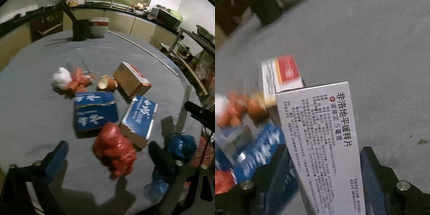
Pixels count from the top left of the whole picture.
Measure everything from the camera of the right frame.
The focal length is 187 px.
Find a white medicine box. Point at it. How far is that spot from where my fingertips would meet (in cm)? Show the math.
Where the fingertips would meet: at (323, 151), depth ≈ 12.9 cm
White medicine box: at (319, 123), depth ≈ 10.5 cm
Forward = object depth - fingertip depth = 10.5 - 12.9 = -2.4 cm
Right of the fingertips ≈ -0.3 cm
Down from the fingertips ≈ -2.3 cm
Straight-line distance = √(forward² + right² + down²) = √((-2.4)² + (-0.3)² + (-2.3)²) = 3.3 cm
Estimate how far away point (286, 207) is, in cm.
17.4
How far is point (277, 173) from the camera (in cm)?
8.7
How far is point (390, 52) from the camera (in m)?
0.229
